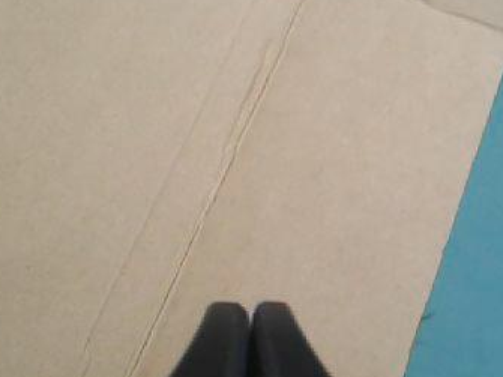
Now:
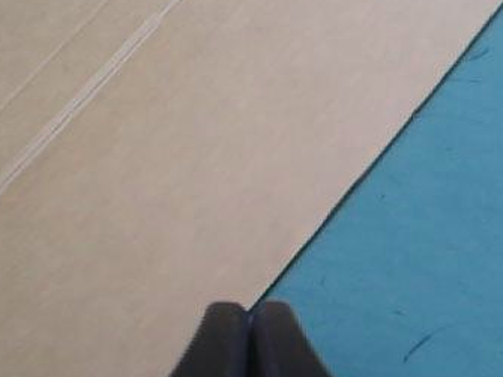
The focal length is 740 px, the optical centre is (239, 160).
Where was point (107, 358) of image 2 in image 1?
out of view
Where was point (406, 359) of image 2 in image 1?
out of view
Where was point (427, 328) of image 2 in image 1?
out of view
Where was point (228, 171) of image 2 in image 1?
out of view
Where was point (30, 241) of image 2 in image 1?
out of view
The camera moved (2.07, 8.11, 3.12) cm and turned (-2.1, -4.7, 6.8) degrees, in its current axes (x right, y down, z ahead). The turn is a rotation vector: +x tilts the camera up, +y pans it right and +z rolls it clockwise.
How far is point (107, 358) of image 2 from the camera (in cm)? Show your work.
Match in image 1: out of view, so can't triangulate
Estimated depth: about 23.9 cm
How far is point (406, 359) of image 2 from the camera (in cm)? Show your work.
Match in image 1: out of view, so can't triangulate
Estimated depth: about 23.2 cm
